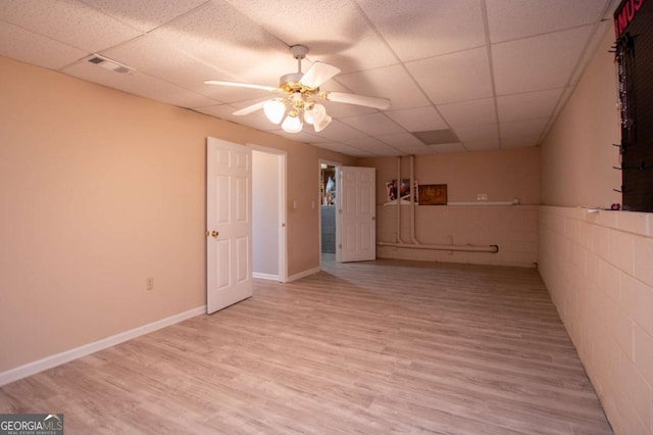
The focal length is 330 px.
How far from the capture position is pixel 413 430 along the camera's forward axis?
1.81m

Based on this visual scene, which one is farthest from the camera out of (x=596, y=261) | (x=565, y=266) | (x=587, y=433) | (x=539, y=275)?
(x=539, y=275)

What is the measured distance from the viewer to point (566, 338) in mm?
2973

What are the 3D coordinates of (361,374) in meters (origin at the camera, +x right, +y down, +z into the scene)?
(0.26, 1.15, 2.42)

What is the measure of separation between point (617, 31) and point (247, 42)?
211cm

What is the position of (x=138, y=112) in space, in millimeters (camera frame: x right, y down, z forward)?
(-1812, -1007, 3166)

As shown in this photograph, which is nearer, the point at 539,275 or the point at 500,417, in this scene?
the point at 500,417

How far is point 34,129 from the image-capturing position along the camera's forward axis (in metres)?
2.47

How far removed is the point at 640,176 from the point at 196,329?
3575mm

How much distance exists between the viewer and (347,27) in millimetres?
1975

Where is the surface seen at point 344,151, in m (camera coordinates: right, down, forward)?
(0.36, -1.31, 6.56)

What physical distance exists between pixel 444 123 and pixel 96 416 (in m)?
4.49

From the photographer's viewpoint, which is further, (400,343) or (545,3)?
(400,343)

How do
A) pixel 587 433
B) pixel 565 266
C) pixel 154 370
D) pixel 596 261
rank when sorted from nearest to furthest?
pixel 587 433
pixel 596 261
pixel 154 370
pixel 565 266

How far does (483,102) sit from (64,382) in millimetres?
4398

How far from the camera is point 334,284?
202 inches

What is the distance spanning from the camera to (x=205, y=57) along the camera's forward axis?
2.38 meters

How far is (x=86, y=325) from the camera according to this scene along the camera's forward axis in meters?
2.79

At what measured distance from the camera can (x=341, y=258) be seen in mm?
6965

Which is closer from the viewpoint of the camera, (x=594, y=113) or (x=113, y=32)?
(x=113, y=32)

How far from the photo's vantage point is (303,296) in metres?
4.48

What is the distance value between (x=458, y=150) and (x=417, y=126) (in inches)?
96.7

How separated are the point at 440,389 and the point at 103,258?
9.62ft
